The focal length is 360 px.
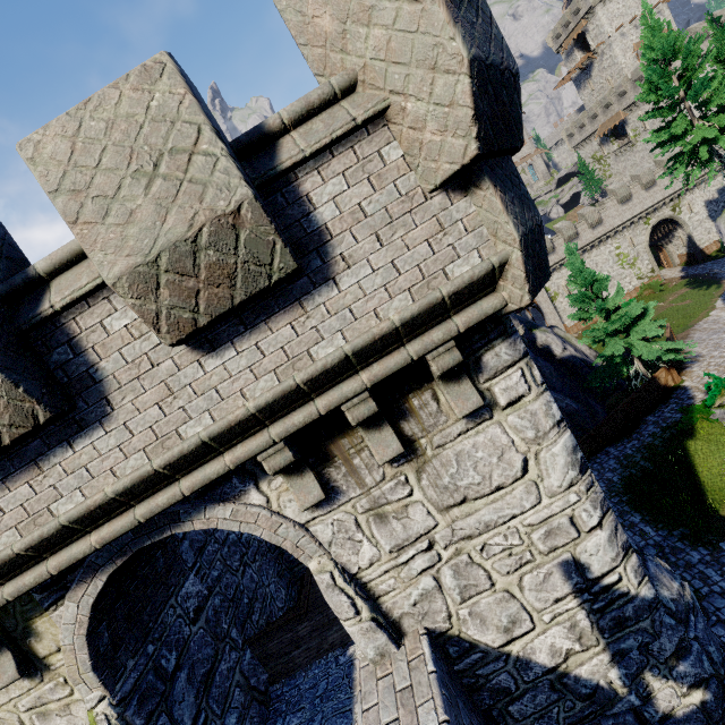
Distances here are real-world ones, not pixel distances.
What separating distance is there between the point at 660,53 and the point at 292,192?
29.6 m

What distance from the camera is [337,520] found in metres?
4.19

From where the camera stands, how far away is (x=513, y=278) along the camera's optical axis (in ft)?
11.3

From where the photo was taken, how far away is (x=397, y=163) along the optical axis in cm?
329

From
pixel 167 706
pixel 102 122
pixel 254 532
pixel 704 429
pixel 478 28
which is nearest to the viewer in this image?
pixel 102 122

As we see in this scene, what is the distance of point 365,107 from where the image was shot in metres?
3.15

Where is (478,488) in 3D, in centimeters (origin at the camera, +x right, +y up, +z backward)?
(135, -147, -422)

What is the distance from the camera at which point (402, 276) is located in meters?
3.42

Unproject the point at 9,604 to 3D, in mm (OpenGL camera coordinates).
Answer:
(-4031, -2763, -4141)

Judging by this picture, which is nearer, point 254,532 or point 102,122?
point 102,122

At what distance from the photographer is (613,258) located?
135 feet

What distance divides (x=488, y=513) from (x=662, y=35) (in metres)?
30.1

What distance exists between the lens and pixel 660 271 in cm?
4509

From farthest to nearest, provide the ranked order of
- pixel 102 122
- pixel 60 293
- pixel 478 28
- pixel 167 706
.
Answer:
pixel 167 706 > pixel 60 293 > pixel 478 28 > pixel 102 122

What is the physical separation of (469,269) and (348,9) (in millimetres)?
2372

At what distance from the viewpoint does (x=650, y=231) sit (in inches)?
1613

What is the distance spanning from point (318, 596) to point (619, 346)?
71.2ft

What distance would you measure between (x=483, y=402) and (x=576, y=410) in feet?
79.8

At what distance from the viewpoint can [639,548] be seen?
5309 millimetres

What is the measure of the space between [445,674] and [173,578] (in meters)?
4.51

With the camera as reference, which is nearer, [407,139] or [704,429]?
[407,139]

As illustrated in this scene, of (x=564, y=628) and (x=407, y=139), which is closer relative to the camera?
(x=407, y=139)

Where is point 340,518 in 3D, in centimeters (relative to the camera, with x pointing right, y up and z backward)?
(-26, -180, -419)
